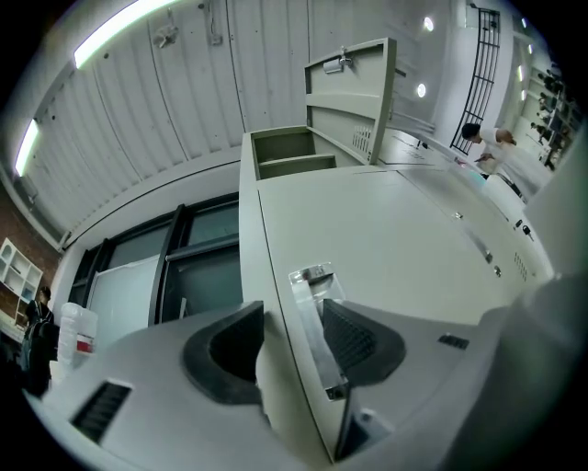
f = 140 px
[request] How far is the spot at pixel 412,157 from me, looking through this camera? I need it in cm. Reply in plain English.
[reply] Maybe 31.2 centimetres.
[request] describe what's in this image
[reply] A fisheye, tilted view shows a gripper with black fingers at a shiny metal handle on a pale cabinet with one door open, with dark-framed windows, a ribbed ceiling and people in the background.
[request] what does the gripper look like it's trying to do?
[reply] Grasp a cabinet door handle
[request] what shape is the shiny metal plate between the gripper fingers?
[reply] It's a long, narrow rectangle.
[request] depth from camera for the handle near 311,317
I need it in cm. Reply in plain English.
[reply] Roughly 10.3 centimetres from the viewpoint.
